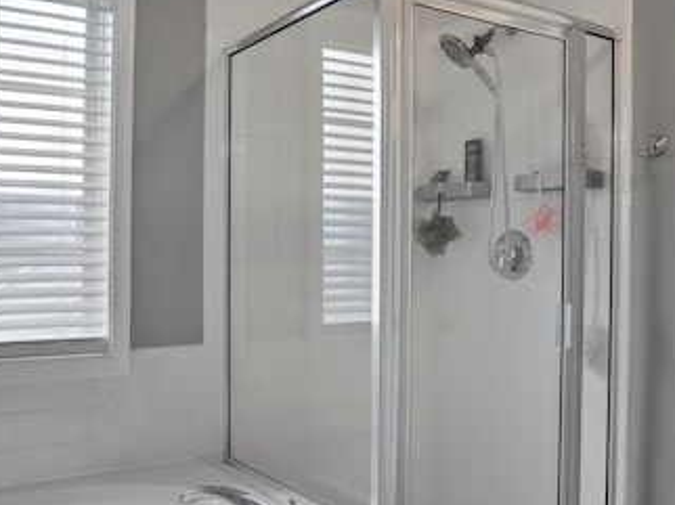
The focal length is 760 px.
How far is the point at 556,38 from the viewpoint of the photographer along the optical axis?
2.20 m

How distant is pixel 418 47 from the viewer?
6.34ft

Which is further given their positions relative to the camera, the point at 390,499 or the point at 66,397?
the point at 66,397

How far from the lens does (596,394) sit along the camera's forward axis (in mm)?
2319

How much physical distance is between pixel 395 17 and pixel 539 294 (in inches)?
34.5

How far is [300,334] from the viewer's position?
2273 millimetres

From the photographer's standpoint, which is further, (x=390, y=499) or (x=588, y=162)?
(x=588, y=162)

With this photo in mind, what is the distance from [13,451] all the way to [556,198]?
176 cm

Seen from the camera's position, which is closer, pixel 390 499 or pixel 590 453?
pixel 390 499

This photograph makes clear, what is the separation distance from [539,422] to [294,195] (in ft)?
3.16

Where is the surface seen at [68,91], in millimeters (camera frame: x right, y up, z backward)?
(-830, 497, -2299)

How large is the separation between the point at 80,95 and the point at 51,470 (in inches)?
45.5

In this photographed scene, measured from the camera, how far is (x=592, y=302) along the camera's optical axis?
2.30 m

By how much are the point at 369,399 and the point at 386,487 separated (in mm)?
221

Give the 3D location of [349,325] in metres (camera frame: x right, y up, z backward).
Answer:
(0.03, -0.20, -2.05)

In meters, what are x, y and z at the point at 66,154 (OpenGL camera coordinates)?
(-0.83, 0.30, -2.29)

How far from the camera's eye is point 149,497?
2.23 meters

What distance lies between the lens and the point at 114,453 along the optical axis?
2.40 meters

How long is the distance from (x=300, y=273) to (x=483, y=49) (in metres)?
0.81

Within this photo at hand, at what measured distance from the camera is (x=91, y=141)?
2336mm

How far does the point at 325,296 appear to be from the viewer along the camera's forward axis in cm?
215
